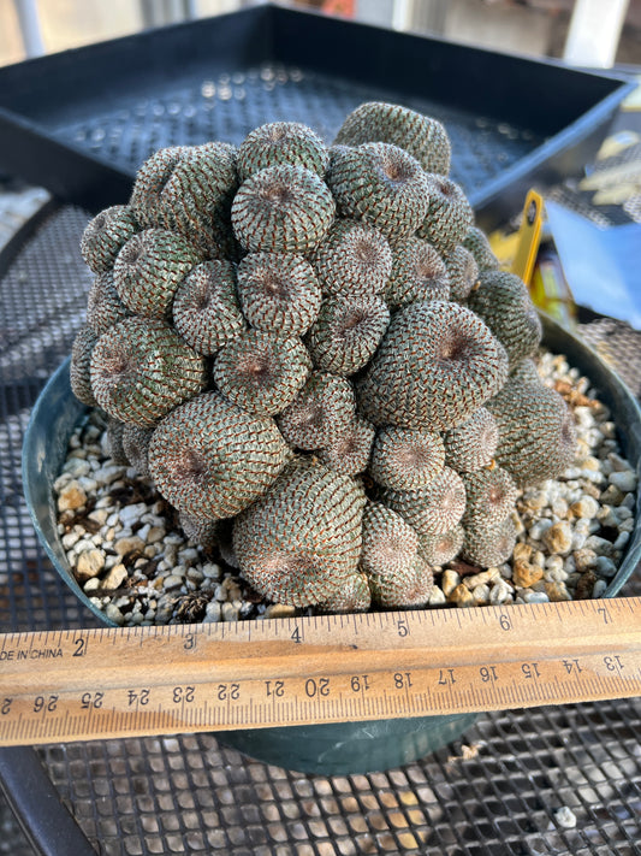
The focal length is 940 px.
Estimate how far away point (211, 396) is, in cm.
24.2
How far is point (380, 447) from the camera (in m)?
0.250
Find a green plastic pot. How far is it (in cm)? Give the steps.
Position in the image: (326, 736)
Endpoints: (47, 553), (610, 596)
Apparent size = √((610 - 47)² + (596 - 553)²) = 565 px
Physical size ≈ 15.9 cm
Depth = focal length · physical size / apparent size = 940 · 15.9 / 565 = 26.5 cm
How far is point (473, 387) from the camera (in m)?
0.240
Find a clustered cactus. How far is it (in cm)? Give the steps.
Position in the image: (320, 359)
Endpoints: (165, 149), (479, 565)
Apparent size = √((479 - 165)² + (565 - 149)²) = 521 px
Physical size ≈ 13.5 cm
Depth = focal length · physical size / apparent size = 940 · 13.5 / 521 = 24.4 cm
